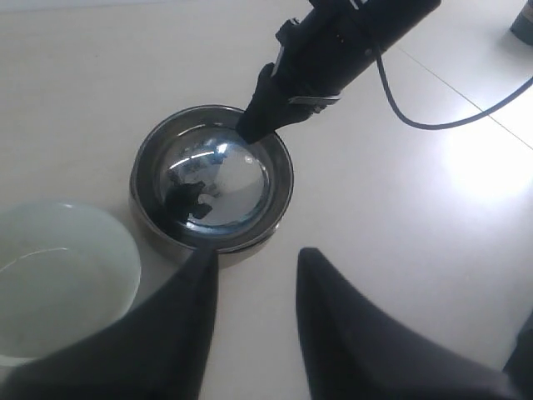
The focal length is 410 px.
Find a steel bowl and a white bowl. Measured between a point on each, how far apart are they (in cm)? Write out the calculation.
Steel bowl: at (208, 189), depth ≈ 37.6 cm
White bowl: at (71, 262), depth ≈ 35.1 cm
Offset across the image ≈ 12.8 cm
Depth offset = 37.6 - 35.1 = 2.5 cm
Straight-line distance = √(offset across the image² + depth offset²) = √(12.8² + 2.5²) = 13.0 cm
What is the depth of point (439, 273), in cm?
47.2
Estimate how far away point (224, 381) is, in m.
0.326
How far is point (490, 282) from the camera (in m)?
0.486
